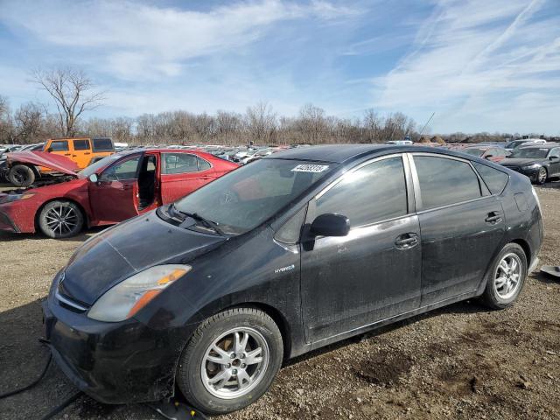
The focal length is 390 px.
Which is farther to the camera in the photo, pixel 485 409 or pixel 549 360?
pixel 549 360

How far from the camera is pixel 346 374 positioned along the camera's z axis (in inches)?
112

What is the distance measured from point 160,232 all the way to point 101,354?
98 cm

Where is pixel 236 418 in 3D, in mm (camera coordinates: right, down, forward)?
(-266, 1280, 2412)

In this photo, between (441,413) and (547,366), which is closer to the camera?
(441,413)

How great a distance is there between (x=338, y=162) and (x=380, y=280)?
96cm

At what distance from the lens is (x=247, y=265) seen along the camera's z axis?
243 centimetres

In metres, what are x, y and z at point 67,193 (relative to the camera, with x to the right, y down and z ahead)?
(-3.60, -0.27, 6.66)

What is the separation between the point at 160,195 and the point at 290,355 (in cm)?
490

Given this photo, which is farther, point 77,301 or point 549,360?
point 549,360

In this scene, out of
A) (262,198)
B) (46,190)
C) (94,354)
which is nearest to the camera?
(94,354)

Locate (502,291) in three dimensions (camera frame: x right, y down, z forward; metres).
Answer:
(2.19, 0.80, 3.87)

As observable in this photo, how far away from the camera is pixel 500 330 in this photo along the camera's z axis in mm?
3492

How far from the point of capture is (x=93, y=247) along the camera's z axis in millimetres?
2992

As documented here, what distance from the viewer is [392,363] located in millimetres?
2975

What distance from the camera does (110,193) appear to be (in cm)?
667

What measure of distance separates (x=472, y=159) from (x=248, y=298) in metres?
2.68

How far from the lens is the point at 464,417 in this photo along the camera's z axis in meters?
2.40

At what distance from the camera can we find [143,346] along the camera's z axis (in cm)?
215

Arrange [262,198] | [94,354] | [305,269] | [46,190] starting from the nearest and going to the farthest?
[94,354]
[305,269]
[262,198]
[46,190]

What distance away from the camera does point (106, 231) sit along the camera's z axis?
11.1ft

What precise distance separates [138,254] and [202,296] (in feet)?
2.01

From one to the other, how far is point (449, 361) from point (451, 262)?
792 mm
